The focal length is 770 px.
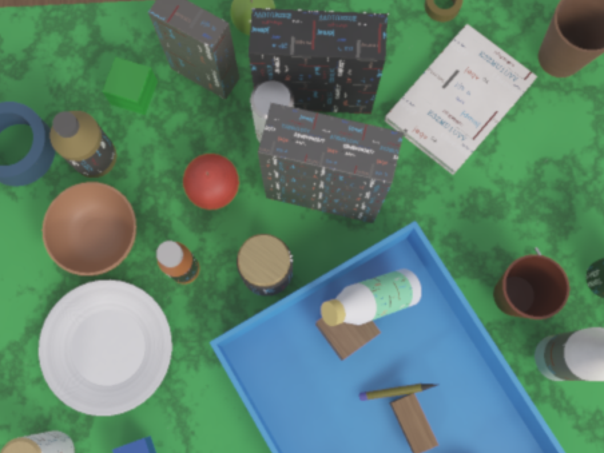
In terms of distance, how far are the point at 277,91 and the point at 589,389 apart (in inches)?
21.83

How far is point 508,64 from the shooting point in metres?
1.087

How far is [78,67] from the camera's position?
110.5 centimetres

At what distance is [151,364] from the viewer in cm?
101.0

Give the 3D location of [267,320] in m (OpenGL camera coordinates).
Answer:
(-0.046, -0.125, -1.030)

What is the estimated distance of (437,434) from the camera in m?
1.002

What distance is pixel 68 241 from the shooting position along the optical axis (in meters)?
1.043

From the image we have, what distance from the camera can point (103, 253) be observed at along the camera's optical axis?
1.046 m

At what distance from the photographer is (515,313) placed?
96.2cm

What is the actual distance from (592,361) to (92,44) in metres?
0.786

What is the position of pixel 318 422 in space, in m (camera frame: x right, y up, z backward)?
(0.022, -0.256, -1.004)

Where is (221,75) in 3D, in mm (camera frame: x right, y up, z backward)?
(-107, 198, -1013)

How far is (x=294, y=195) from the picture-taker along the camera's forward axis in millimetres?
1012

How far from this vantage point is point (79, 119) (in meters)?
0.962
